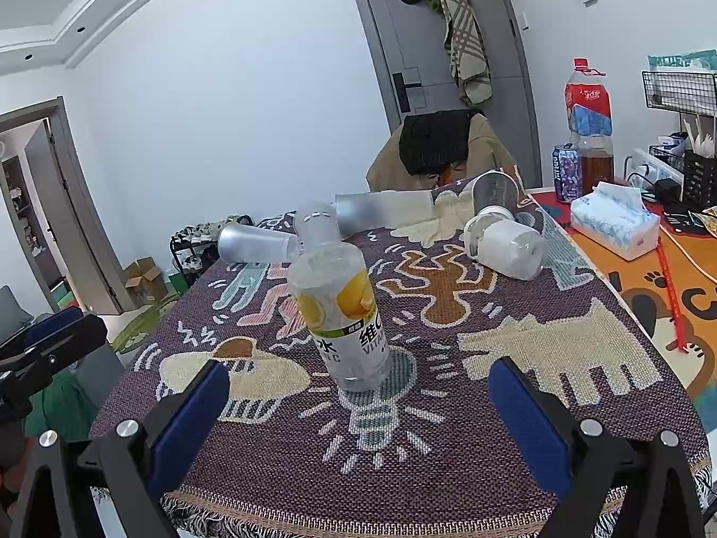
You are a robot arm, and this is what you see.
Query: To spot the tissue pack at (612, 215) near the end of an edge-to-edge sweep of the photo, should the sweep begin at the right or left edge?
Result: Left
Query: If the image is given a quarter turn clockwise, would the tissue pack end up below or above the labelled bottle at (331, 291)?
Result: Below
